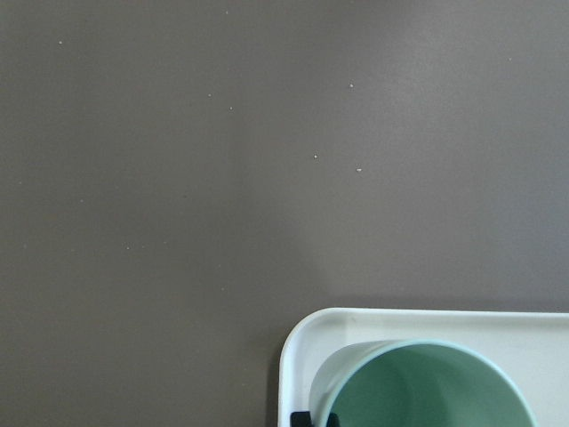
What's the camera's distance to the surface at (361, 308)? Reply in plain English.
Seen from the camera, the surface at (361, 308) lies at a depth of 26.8 cm.

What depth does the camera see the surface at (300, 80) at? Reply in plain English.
From where the picture was taken, the surface at (300, 80) is about 29.2 cm away.

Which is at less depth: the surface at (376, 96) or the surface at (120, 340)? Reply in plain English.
Of the surface at (376, 96) and the surface at (120, 340), the camera is closer to the surface at (120, 340).

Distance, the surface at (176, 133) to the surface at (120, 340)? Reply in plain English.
The distance from the surface at (176, 133) to the surface at (120, 340) is 13.7 cm.

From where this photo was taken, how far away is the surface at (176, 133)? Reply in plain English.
The surface at (176, 133) has a depth from the camera of 27.9 cm.

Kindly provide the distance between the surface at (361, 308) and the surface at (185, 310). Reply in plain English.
From the surface at (361, 308) to the surface at (185, 310) it is 11.3 cm.

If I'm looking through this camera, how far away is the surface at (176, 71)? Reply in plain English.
The surface at (176, 71) lies at roughly 28.7 cm from the camera.

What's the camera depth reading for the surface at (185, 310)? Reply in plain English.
Along the camera's viewing axis, the surface at (185, 310) is 26.0 cm out.

